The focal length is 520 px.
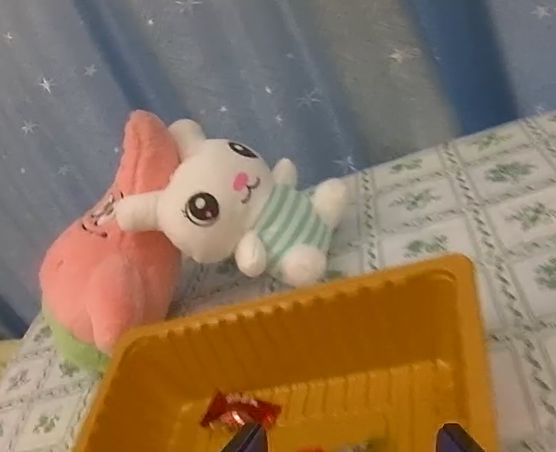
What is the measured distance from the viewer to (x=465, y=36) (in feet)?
1.963

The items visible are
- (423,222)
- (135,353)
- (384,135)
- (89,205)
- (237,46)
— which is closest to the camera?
(135,353)

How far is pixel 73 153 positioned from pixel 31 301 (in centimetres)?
55.7

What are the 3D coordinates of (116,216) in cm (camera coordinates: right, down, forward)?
(-15.3, -1.2, 49.0)

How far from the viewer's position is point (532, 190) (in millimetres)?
443

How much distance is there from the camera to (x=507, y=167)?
494 mm

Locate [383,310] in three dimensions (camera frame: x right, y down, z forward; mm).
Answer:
(65, 52, 322)

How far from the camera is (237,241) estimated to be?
0.453 m

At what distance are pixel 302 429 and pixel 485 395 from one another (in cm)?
14.8

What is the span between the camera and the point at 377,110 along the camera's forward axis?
61.6 cm

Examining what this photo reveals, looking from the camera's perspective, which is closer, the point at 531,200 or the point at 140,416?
the point at 140,416

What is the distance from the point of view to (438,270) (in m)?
0.301

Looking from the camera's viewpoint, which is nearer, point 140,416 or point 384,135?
point 140,416

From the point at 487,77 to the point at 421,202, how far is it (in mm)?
233

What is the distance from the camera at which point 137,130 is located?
47.2 cm

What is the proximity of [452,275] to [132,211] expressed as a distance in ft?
0.915

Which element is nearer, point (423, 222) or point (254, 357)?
point (254, 357)

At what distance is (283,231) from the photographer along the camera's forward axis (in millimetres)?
456

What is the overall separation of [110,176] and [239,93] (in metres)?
0.295

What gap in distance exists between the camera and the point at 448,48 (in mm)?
609

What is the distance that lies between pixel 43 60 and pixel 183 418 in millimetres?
660

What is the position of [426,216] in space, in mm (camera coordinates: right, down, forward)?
(137, -11, 483)

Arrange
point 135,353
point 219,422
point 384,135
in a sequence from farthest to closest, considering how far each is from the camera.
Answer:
point 384,135, point 135,353, point 219,422
